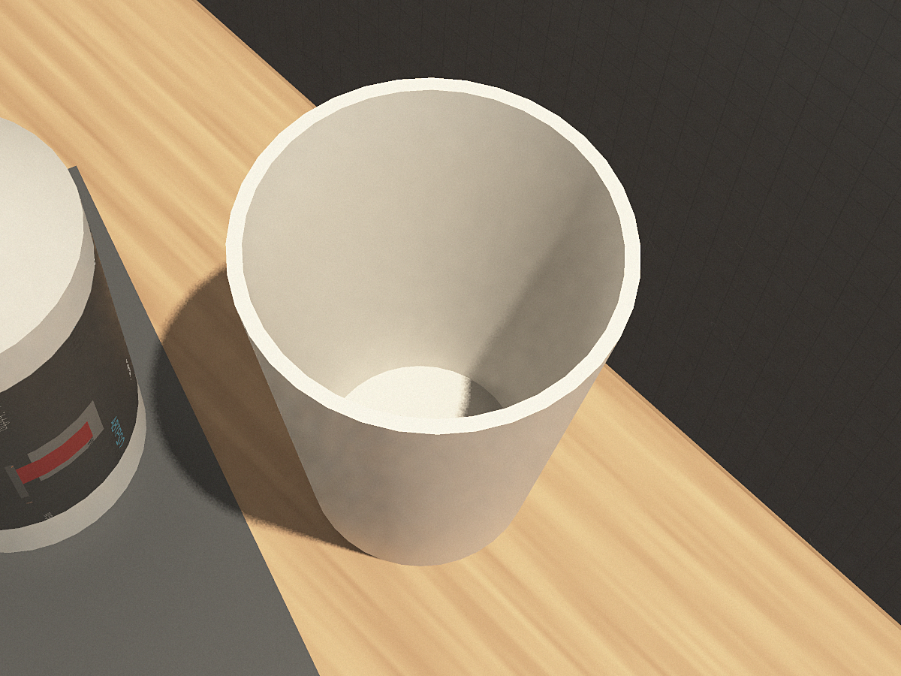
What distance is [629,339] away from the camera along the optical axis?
750mm

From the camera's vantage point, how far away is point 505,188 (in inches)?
12.77

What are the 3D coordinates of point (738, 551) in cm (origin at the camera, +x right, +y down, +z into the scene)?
(7.0, 5.2, 37.2)

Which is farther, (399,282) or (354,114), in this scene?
(399,282)

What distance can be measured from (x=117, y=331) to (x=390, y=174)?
0.232 ft

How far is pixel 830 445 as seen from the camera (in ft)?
2.199

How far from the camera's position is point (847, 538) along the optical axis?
0.713 meters

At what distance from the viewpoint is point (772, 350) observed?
65.6 centimetres

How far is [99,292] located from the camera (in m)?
0.315

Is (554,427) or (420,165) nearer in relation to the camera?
(554,427)

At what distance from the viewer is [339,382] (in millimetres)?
375

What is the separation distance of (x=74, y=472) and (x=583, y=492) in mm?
123

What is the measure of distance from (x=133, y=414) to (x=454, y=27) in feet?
1.206

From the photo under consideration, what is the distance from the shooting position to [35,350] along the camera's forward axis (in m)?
0.294

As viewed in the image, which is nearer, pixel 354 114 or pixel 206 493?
pixel 354 114

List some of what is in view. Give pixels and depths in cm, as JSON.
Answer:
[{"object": "cup", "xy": [430, 303], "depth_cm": 36.5}]

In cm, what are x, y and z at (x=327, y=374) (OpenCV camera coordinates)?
(-3.0, 0.9, 36.6)

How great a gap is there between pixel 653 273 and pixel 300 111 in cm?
29.7
